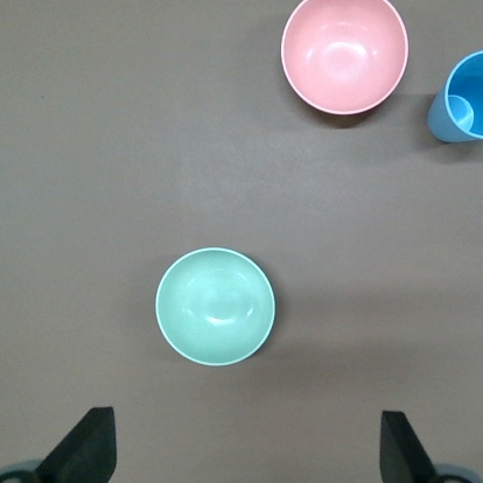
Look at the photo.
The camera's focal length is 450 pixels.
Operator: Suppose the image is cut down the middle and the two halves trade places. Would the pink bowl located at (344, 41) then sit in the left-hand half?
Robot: yes
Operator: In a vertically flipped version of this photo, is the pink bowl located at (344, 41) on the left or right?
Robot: right
